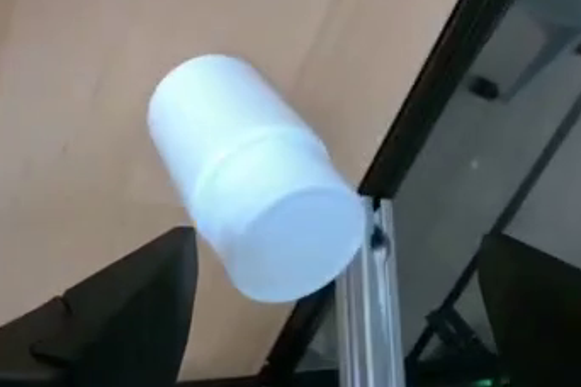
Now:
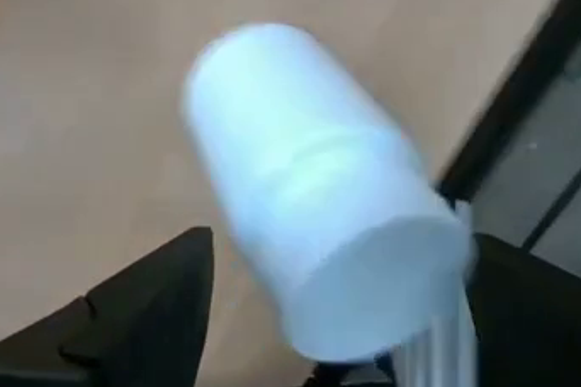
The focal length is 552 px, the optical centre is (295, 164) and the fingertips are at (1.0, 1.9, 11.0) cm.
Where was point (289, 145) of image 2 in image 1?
[228, 142]
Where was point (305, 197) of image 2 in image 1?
[238, 179]
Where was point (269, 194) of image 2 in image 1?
[213, 180]
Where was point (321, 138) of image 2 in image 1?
[252, 136]
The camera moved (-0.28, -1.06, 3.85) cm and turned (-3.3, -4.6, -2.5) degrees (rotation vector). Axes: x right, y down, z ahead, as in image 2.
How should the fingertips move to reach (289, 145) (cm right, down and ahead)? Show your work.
Same point in image 1: (228, 142)
Lens distortion: small
Corrected for the turn = (228, 142) rotated by (3.3, 4.6, 2.5) degrees = (274, 108)
Parallax in y = 108 − 145 = -37 px
Pixels from centre = 108 − 164 = -56 px
Depth = (focal length × move down − pixels from centre × move ahead) ÷ parallax = (552 × (-1.06) − (-56) × 3.85) ÷ (-37) = (-585.12 − (-215.6)) ÷ (-37) = -369.52 ÷ (-37) = 10.0 cm
Right of the camera = (x − centre x) × depth ÷ focal length = (289 − 295) × 10.0 ÷ 552 = -0.1 cm
Down from the camera = (y − centre y) × depth ÷ focal length = (145 − 164) × 10.0 ÷ 552 = -0.3 cm
Offset = (right, down, depth) − fingertips = (-0.1, -0.3, 10.0) − (1.0, 1.9, 11.0) = (-1.1, -2.2, -1.0) cm
Is that point where the fingertips would close? no
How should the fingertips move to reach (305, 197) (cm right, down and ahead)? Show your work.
Same point in image 1: (238, 179)
Lens distortion: small
Corrected for the turn = (238, 179) rotated by (3.3, 4.6, 2.5) degrees = (283, 146)
Parallax in y = 146 − 197 = -51 px
Pixels from centre = 146 − 164 = -18 px
Depth = (focal length × move down − pixels from centre × move ahead) ÷ parallax = (552 × (-1.06) − (-18) × 3.85) ÷ (-51) = (-585.12 − (-69.3)) ÷ (-51) = -515.82 ÷ (-51) = 10.1 cm
Right of the camera = (x − centre x) × depth ÷ focal length = (305 − 295) × 10.1 ÷ 552 = 0.2 cm
Down from the camera = (y − centre y) × depth ÷ focal length = (197 − 164) × 10.1 ÷ 552 = 0.6 cm
Offset = (right, down, depth) − fingertips = (0.2, 0.6, 10.1) − (1.0, 1.9, 11.0) = (-0.8, -1.3, -0.9) cm
Is that point where the fingertips would close? maybe
